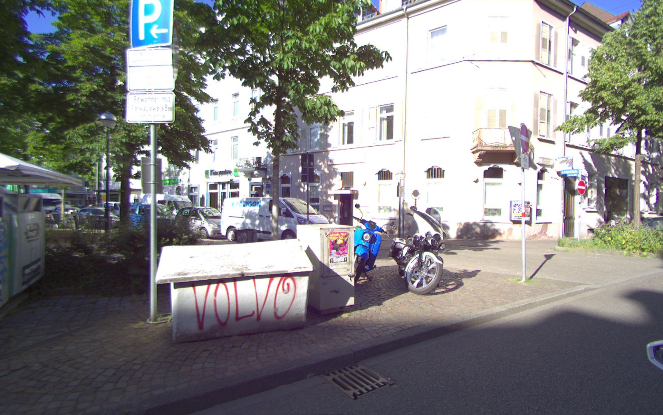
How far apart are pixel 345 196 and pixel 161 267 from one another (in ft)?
63.7

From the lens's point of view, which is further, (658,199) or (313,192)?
(658,199)

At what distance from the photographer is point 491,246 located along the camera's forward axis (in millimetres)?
14093

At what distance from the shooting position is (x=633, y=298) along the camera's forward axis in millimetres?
5996

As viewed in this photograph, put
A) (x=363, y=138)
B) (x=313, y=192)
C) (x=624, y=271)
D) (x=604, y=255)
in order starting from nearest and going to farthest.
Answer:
(x=624, y=271) → (x=604, y=255) → (x=363, y=138) → (x=313, y=192)

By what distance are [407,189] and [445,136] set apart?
11.9ft

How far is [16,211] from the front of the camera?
436 cm

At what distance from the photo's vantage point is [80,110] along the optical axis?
51.9 ft

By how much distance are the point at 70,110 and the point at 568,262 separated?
20.9m

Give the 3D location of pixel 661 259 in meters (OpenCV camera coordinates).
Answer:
(10.59, 1.53, 11.01)

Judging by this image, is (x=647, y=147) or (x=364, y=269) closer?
(x=364, y=269)

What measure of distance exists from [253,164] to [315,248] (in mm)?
26191

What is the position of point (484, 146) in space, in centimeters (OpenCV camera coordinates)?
(783, -320, 1771)

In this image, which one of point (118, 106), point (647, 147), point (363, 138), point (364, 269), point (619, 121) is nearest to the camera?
point (118, 106)

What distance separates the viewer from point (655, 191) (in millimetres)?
28660

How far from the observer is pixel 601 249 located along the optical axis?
44.5 feet

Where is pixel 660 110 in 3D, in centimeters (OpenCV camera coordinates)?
(1273, -372, 1327)

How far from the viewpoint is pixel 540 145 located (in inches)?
769

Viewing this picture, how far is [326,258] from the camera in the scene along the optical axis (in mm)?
4331

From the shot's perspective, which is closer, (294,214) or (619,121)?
(294,214)

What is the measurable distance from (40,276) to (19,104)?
13.2m

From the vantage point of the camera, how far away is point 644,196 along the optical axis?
1075 inches

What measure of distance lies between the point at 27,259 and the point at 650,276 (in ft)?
40.7
